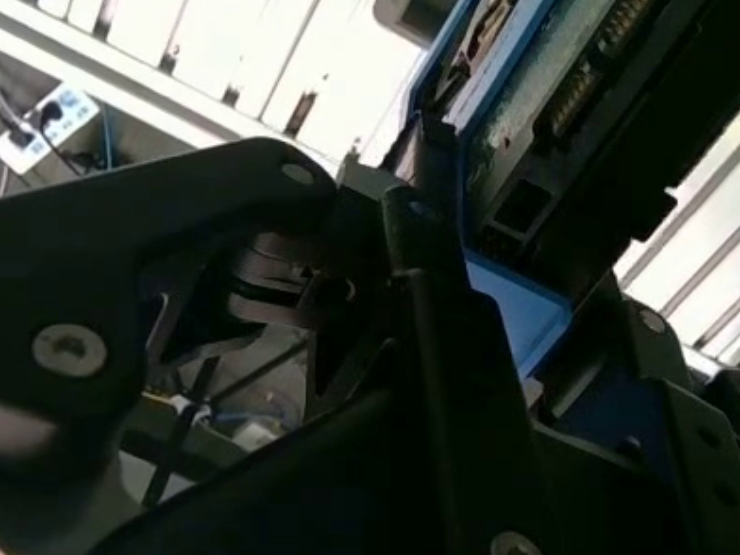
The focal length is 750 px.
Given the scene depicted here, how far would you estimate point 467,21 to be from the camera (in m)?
0.202

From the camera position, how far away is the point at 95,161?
1438 mm

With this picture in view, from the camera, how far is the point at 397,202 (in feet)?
0.376

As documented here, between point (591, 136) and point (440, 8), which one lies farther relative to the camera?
point (440, 8)

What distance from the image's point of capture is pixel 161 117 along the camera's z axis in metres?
0.464

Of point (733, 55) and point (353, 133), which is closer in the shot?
point (733, 55)

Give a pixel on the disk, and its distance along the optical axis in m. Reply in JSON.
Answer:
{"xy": [603, 21], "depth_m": 0.107}

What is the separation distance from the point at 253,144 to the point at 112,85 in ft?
1.243

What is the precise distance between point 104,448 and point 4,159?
155.8 cm

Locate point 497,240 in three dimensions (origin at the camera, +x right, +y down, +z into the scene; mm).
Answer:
(22, -6, 125)

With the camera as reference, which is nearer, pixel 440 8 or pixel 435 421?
pixel 435 421

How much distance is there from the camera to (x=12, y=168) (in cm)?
147.7

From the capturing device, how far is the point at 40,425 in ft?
0.216

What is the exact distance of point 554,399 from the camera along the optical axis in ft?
0.413

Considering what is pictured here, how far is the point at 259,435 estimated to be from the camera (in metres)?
1.811

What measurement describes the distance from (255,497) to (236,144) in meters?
0.058

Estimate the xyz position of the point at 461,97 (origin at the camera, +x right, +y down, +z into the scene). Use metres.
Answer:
(0.021, -0.041, 0.168)

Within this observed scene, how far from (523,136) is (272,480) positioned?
0.072 metres
